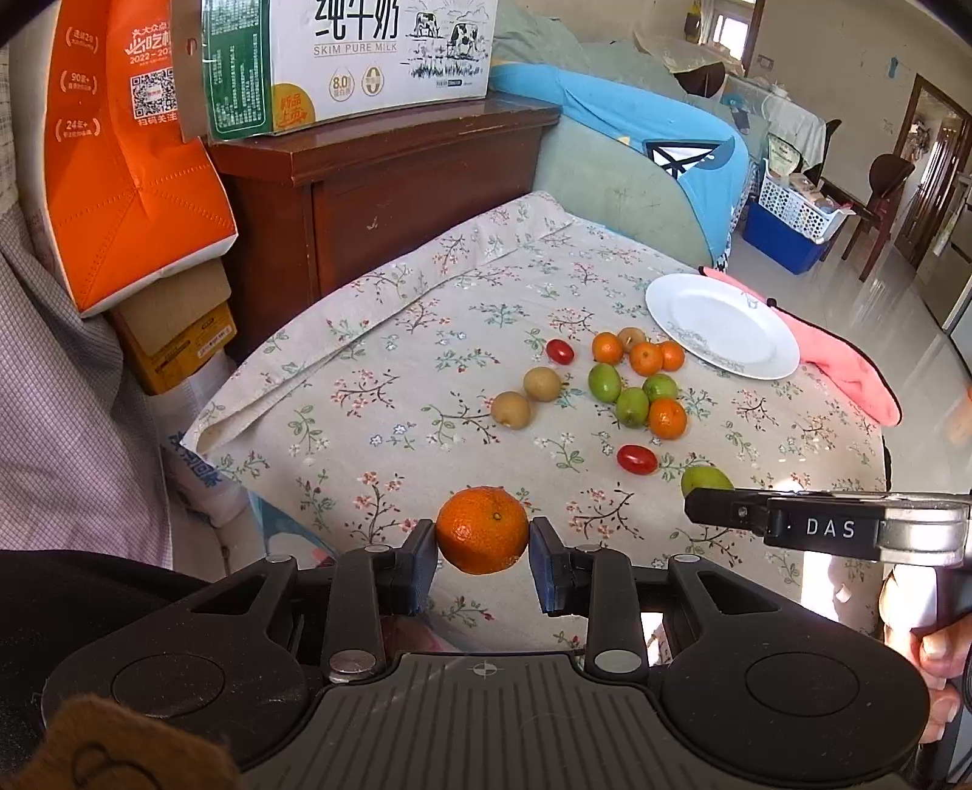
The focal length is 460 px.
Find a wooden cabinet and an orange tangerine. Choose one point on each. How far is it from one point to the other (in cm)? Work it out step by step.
Wooden cabinet: at (389, 183), depth ≈ 39.1 cm
Orange tangerine: at (482, 529), depth ≈ 14.1 cm
Gap in the image plane ≈ 28.0 cm
Depth gap = 39.1 - 14.1 = 25.0 cm
Straight-line distance = sqrt(gap in the image plane^2 + depth gap^2) = sqrt(28.0^2 + 25.0^2) = 37.5 cm
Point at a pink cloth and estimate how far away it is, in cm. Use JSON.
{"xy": [851, 371], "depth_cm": 45.9}
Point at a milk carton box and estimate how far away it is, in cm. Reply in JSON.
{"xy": [341, 61], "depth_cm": 30.3}
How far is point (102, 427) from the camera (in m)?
0.267
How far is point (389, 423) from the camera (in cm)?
34.0
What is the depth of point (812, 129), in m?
1.659
